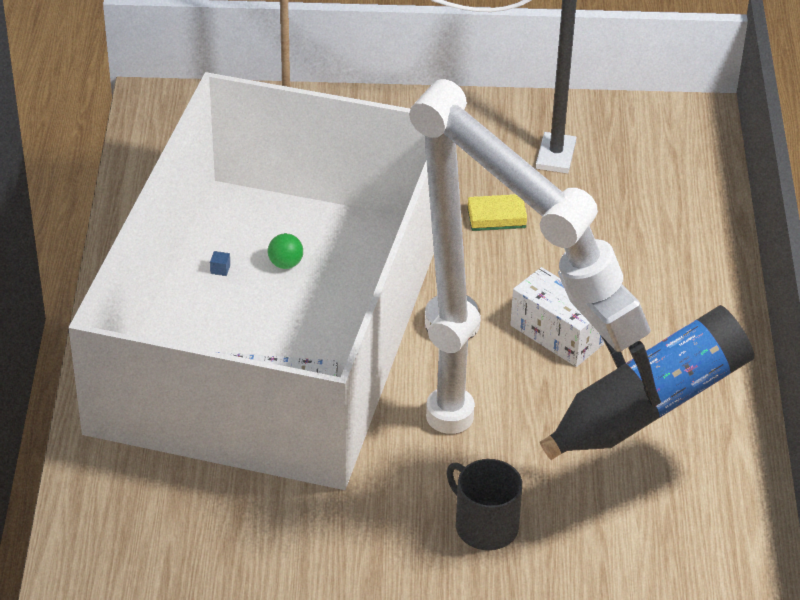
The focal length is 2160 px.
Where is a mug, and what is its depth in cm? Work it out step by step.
Pixel: (487, 502)
Opposite edges: (482, 459), (492, 549)
Apparent size = √((492 - 482)² + (549 - 459)²) = 91 px
Real size ≈ 12.6 cm
Depth = focal length × real size / apparent size = 2160 × 12.6 / 91 = 299.1 cm
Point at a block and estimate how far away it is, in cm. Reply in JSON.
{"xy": [220, 263], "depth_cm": 338.8}
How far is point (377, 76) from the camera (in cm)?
375.9
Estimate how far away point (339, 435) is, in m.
3.02
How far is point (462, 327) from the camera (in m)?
3.04
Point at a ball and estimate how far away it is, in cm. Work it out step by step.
Pixel: (285, 251)
Opposite edges: (273, 238), (297, 263)
Apparent size = √((297 - 273)² + (263 - 238)²) = 35 px
Real size ≈ 5.5 cm
Depth = focal length × real size / apparent size = 2160 × 5.5 / 35 = 339.4 cm
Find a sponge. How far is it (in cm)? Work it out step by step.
Pixel: (496, 212)
Opposite edges: (469, 214), (525, 211)
Apparent size = √((525 - 469)² + (214 - 211)²) = 56 px
Real size ≈ 9.1 cm
Depth = focal length × real size / apparent size = 2160 × 9.1 / 56 = 351.0 cm
